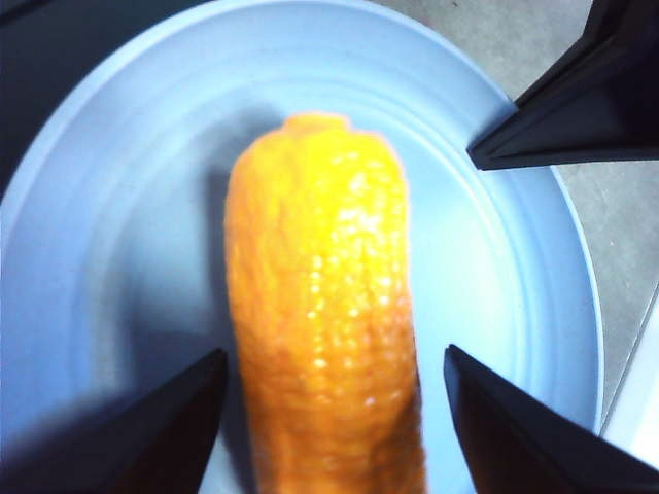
Point [130, 102] has a depth from the camera of 11.9 cm.
The actual distance between point [437, 175] and point [465, 109] is close to 2.7 cm.
Point [465, 109] lies at roughly 18.1 cm from the camera.
Of point [175, 273] and point [437, 175], the shallower in depth is point [175, 273].
Point [382, 117] and point [638, 104] sit about 8.2 cm from each other.
Of point [382, 117] and point [638, 104], the one sitting further away is point [382, 117].
